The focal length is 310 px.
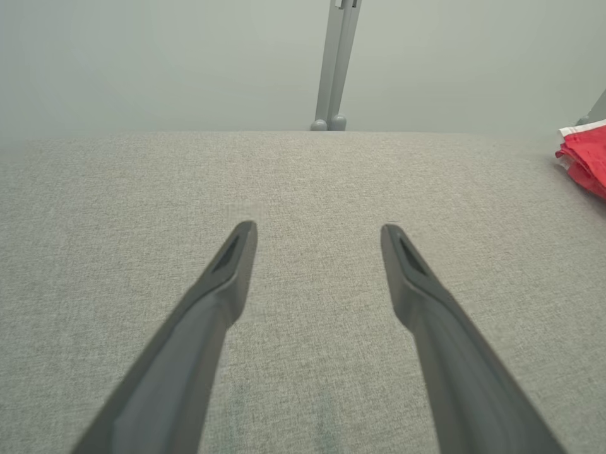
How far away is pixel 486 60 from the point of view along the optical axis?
689mm

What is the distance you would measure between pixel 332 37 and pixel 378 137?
11.62 inches

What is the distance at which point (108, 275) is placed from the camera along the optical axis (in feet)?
0.684

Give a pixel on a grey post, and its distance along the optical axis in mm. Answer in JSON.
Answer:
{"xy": [338, 63], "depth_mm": 603}

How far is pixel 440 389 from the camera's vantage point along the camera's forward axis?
0.205 ft

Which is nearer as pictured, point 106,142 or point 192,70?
point 106,142

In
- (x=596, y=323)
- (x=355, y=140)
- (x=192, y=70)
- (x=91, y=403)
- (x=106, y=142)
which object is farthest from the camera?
(x=192, y=70)

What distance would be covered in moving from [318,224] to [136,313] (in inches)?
5.81

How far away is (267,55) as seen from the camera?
55.7cm

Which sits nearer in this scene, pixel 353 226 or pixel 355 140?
pixel 353 226

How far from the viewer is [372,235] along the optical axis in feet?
0.847

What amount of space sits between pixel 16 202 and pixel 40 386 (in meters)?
0.173

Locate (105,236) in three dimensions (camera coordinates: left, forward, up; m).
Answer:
(0.150, 0.231, -0.007)

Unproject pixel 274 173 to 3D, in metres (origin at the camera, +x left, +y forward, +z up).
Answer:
(0.028, 0.308, 0.055)

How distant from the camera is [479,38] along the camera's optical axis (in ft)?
2.119

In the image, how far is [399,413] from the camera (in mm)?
172

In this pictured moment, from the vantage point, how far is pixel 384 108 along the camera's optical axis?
0.710 metres

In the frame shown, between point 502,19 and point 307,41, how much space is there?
17.43 inches
